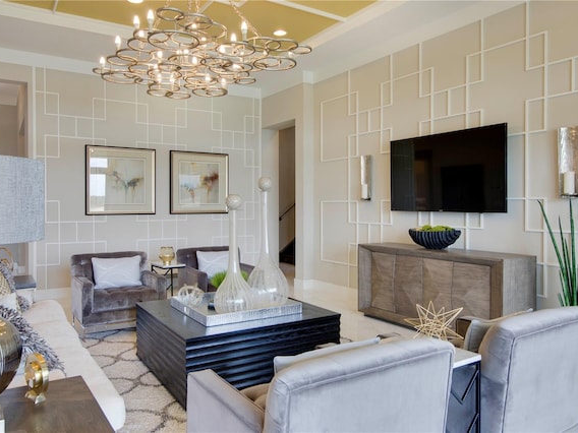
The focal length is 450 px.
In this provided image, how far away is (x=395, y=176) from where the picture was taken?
5.15 meters

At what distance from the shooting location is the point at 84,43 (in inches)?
207

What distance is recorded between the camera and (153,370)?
314 centimetres

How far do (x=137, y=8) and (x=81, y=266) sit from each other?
8.88ft

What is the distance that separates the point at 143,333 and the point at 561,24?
4.15 m

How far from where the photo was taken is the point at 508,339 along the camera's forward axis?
6.05 ft

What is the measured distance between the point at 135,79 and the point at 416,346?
3.34 m

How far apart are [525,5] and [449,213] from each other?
2.00 metres

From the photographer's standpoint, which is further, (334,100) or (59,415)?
(334,100)

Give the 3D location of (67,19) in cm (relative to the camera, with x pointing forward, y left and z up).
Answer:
(481, 241, 214)

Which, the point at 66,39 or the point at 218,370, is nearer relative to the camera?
the point at 218,370

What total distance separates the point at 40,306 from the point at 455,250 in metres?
3.67

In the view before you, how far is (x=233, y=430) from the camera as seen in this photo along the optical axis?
4.75 feet

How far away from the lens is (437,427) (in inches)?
63.9

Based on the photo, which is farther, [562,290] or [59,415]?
[562,290]

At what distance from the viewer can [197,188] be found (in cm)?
683

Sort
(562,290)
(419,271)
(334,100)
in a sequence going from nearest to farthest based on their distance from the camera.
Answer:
(562,290) < (419,271) < (334,100)

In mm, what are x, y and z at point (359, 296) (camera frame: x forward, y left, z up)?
(4982, -781, -884)

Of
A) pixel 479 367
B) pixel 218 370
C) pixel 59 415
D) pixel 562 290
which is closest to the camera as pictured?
pixel 59 415

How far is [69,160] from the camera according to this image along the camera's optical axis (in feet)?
19.2

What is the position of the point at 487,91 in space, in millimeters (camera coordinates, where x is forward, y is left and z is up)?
(4299, -1884, 1182)

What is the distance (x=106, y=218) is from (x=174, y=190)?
1.04 metres

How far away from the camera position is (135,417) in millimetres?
2530
